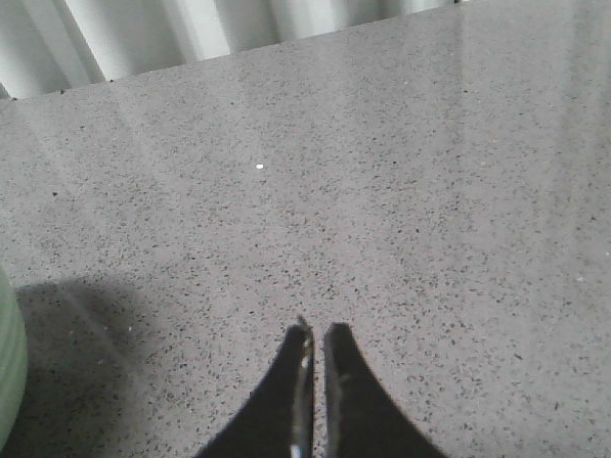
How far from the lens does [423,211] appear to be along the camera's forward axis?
1.115 ft

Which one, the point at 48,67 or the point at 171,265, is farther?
the point at 48,67

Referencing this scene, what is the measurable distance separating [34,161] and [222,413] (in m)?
0.378

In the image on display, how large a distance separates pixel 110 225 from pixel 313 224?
16.9 centimetres

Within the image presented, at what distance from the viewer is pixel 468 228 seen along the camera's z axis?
31.9cm

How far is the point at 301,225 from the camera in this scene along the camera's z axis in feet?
1.167

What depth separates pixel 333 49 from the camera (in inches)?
22.17

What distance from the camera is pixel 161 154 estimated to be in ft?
1.541

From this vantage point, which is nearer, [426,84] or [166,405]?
[166,405]

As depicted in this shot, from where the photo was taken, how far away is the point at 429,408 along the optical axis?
0.783ft

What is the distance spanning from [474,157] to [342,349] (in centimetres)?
30.6

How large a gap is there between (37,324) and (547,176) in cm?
35.4

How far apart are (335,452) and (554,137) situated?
1.188ft

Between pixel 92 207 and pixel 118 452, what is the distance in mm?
232

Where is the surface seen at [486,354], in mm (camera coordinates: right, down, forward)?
(91, 63, 253)

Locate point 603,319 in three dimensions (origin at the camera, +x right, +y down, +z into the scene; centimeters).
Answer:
(15.0, 4.6, 25.3)

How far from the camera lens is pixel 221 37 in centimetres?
60.5

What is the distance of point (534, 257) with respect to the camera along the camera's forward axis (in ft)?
0.956

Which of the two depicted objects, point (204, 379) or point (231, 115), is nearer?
point (204, 379)

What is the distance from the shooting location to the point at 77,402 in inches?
11.18

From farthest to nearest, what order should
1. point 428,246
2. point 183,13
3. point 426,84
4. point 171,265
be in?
point 183,13
point 426,84
point 171,265
point 428,246

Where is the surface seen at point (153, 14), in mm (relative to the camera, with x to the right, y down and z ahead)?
(-182, -256, 603)

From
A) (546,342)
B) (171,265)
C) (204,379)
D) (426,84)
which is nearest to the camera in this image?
(546,342)
